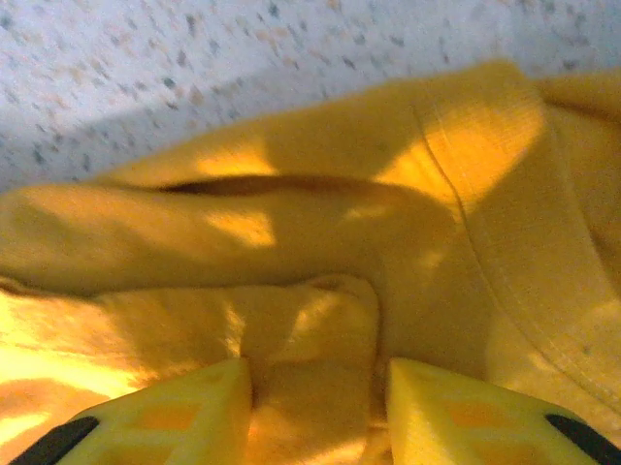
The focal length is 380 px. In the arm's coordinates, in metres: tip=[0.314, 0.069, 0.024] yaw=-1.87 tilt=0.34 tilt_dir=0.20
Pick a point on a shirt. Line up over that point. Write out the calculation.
Shirt: pixel (292, 243)
Going straight down, the gripper lands at: (318, 374)
Error right in the image ≈ -0.006 m
Error up in the image ≈ 0.033 m
Image right, in the arm's axes = (cos(yaw), sin(yaw)) = (cos(-1.87), sin(-1.87)) = (-0.295, -0.956)
Image up, in the arm's axes = (-sin(yaw), cos(yaw)) = (0.956, -0.295)
Move = error right * image right + error up * image up = -0.006 * (-0.295, -0.956) + 0.033 * (0.956, -0.295) = (0.033, -0.004) m
New position = tip + move = (0.314, 0.069) + (0.033, -0.004) = (0.347, 0.065) m
Distance to move = sqrt(0.033^2 + (-0.004)^2) = 0.033 m
Lined up before the move (within 0.02 m)? 0.033 >= 0.02, so no
